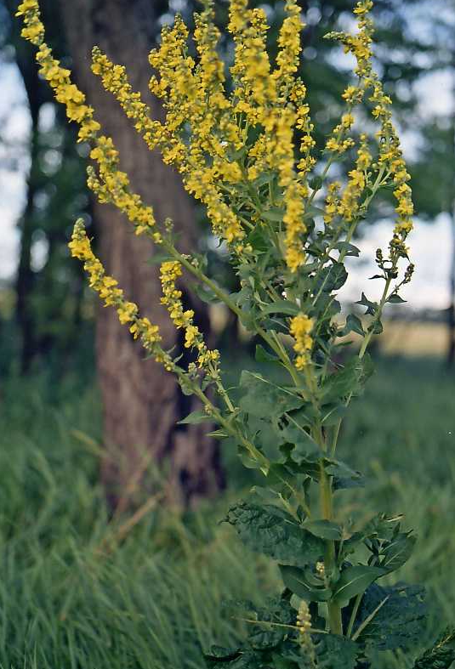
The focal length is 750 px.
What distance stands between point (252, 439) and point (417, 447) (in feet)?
15.5

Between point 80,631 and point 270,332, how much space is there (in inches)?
68.2

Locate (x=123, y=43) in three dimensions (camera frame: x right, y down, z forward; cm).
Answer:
(-61, -171, 444)

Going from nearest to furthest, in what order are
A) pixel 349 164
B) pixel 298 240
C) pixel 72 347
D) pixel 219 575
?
pixel 298 240
pixel 219 575
pixel 349 164
pixel 72 347

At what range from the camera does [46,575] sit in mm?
3417

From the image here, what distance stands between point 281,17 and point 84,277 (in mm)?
4487

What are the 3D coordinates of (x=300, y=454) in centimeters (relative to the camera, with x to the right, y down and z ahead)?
(17, 28, 178)

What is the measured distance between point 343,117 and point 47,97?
7.09 meters

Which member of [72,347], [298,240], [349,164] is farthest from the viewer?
[72,347]

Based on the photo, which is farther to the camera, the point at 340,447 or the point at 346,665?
the point at 340,447

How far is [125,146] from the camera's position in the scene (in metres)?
4.51

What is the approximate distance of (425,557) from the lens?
384 cm

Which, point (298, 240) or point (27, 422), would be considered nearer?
point (298, 240)

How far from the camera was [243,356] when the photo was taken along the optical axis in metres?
11.5

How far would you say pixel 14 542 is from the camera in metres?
3.87

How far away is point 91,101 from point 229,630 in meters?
3.09

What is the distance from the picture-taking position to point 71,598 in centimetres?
320

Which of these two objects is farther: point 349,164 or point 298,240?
point 349,164

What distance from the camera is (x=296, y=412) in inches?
73.7

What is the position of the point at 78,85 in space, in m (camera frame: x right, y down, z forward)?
(-0.91, -1.53, 4.65)

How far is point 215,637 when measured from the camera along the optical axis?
3033 millimetres

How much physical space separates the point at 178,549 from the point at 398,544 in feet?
7.20

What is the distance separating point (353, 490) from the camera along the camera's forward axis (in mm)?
4971
